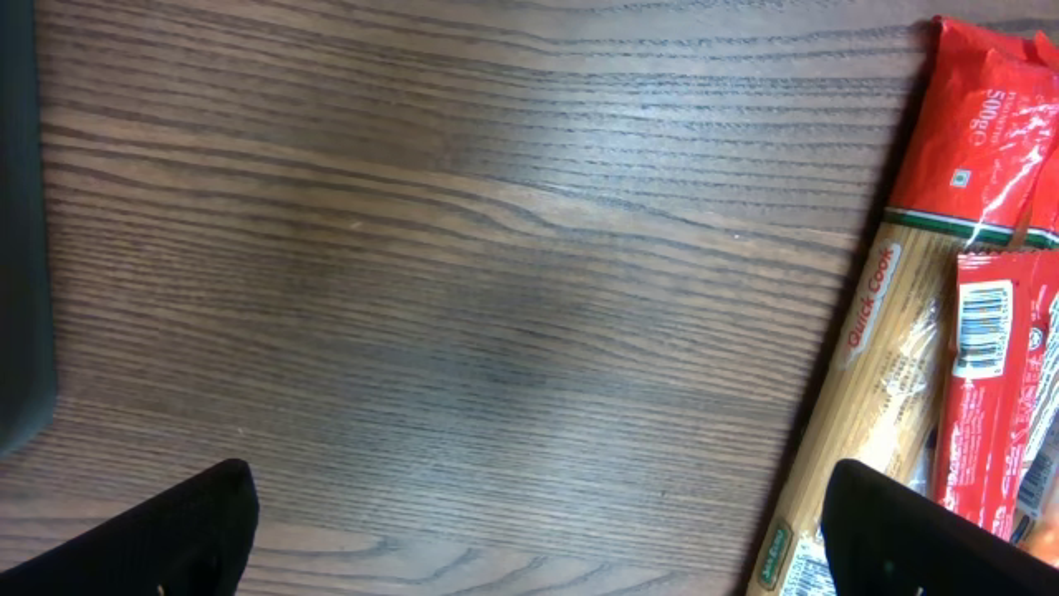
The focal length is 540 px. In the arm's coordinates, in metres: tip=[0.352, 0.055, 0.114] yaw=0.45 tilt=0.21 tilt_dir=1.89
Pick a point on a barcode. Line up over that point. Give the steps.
Barcode: pixel (983, 333)
Going straight down, the gripper lands at: (521, 309)
Gap right in the image: about 0.153 m
Gap up in the image: about 0.004 m
Image right, in the arm's axes = (cos(yaw), sin(yaw)) = (cos(0.45), sin(0.45)) = (0.900, 0.435)
Image up, in the arm's axes = (-sin(yaw), cos(yaw)) = (-0.435, 0.900)
Move = gap right * image right + gap up * image up = 0.153 * (0.900, 0.435) + 0.004 * (-0.435, 0.900) = (0.136, 0.070) m
Goal = tip + move = (0.352, 0.055) + (0.136, 0.070) = (0.488, 0.125) m
Distance to move = sqrt(0.136^2 + 0.070^2) = 0.153 m
Lined up before moving (within 0.02 m)? 0.153 >= 0.02, so no
